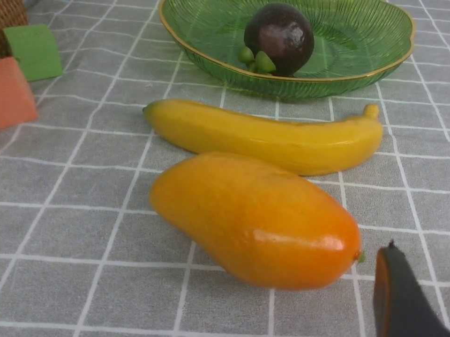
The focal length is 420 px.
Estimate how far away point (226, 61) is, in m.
0.41
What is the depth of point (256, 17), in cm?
36.8
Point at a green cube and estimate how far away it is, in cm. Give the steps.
Position in the image: (35, 51)
Opposite edges: (27, 26), (40, 79)
Apparent span = sqrt((40 - 27)^2 + (79 - 26)^2) = 55 px
Physical span ≈ 4.4 cm
Depth = focal length * physical span / apparent span = 420 * 4.4 / 55 = 33.6 cm
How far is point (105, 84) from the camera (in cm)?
37.3
